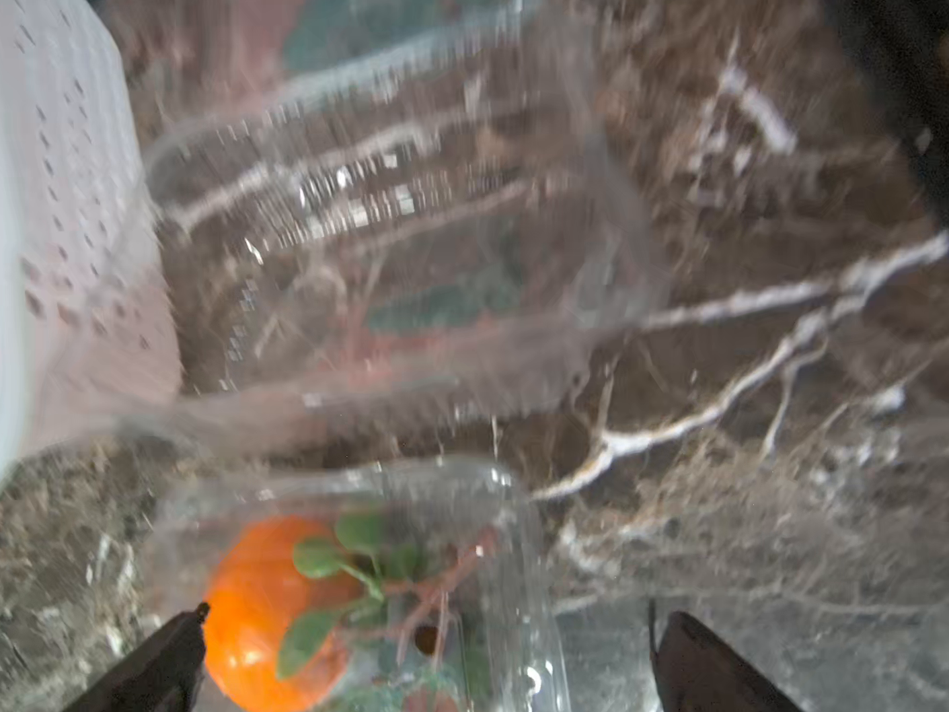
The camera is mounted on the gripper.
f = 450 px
Are my fingertips within 39 centimetres of the empty container at (395, 242)? Yes
